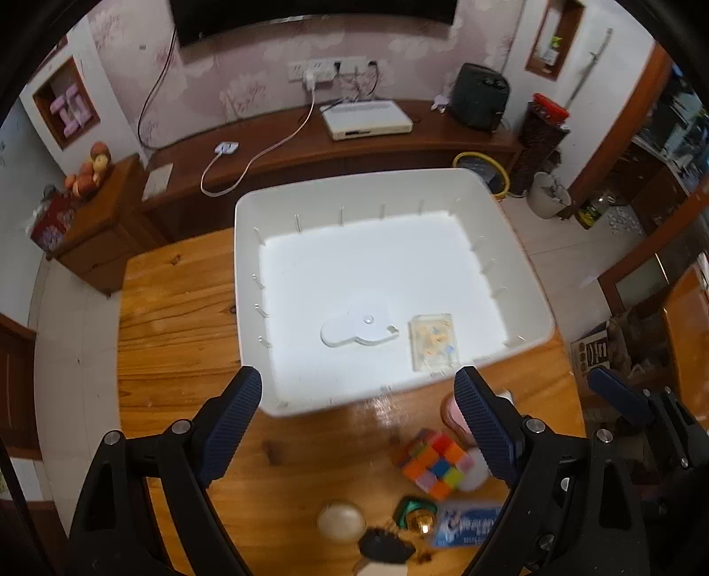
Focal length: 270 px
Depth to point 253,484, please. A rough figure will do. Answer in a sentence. The camera sees point 253,484 at a depth of 0.22 m.
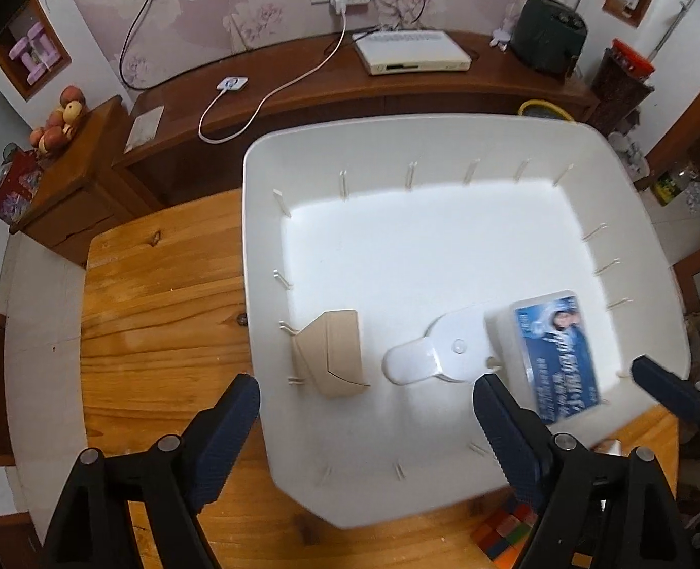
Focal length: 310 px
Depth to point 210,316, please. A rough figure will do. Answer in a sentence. The camera sees point 210,316 at a depth of 0.23 m.
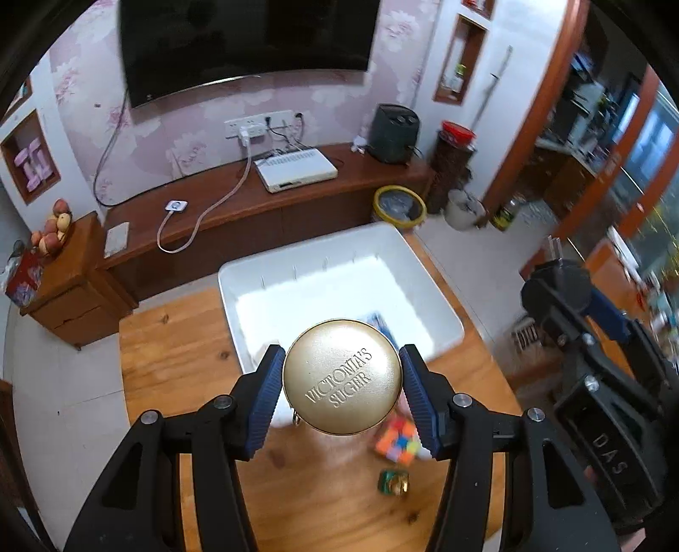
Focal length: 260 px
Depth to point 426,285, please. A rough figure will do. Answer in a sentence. The camera sees point 426,285 at a depth of 0.39 m.
